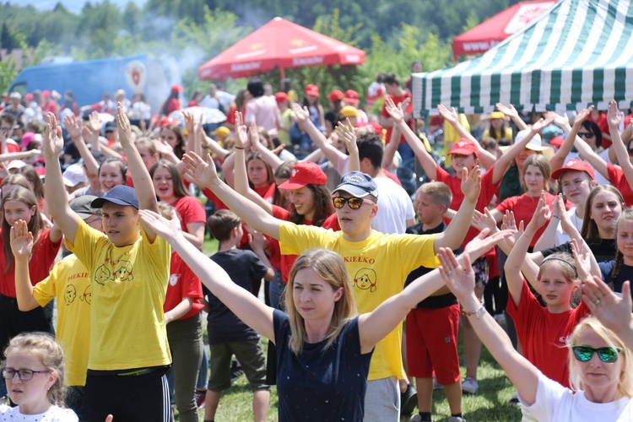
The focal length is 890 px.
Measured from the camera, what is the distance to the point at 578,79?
8.64 metres

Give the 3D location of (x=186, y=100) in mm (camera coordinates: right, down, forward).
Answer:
(-6571, -5587, 45281)

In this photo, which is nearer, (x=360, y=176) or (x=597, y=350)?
(x=597, y=350)

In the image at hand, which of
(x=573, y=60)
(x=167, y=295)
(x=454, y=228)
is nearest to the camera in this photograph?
(x=454, y=228)

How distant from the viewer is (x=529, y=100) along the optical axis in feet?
29.2

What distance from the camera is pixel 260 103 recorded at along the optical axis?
15234 millimetres

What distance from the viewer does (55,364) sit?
14.0 feet

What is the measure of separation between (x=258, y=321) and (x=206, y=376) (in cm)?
368

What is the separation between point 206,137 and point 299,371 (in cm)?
532

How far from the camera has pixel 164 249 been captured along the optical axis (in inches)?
191

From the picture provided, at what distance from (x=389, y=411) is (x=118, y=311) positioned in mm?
1534

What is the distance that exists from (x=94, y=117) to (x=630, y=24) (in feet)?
18.4

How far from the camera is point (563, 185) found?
6.45 metres

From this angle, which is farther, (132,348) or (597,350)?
(132,348)

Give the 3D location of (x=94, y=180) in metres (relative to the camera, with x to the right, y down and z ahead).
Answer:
(-1.93, -0.27, 7.76)

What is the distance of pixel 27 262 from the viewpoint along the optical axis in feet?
17.3

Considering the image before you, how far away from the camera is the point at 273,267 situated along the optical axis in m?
7.52

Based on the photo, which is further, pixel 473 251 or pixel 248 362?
pixel 248 362

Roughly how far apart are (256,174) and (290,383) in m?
4.61

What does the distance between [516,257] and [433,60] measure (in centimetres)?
2747

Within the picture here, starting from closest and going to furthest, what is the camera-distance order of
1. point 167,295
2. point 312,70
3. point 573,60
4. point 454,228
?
point 454,228 → point 167,295 → point 573,60 → point 312,70

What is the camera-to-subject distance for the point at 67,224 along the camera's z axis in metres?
4.90

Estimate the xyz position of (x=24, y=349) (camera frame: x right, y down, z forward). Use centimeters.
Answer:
(-137, 65, 420)
